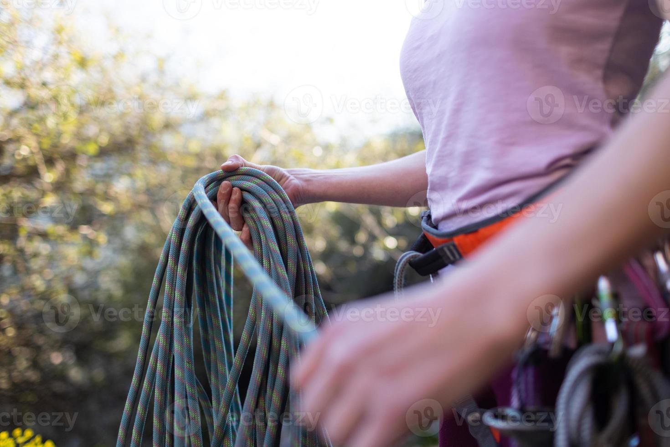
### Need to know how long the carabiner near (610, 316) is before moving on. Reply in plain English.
The longest measurement of the carabiner near (610, 316) is around 10 centimetres.

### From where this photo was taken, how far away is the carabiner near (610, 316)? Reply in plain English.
The z-distance from the camera to the carabiner near (610, 316) is 81 centimetres.

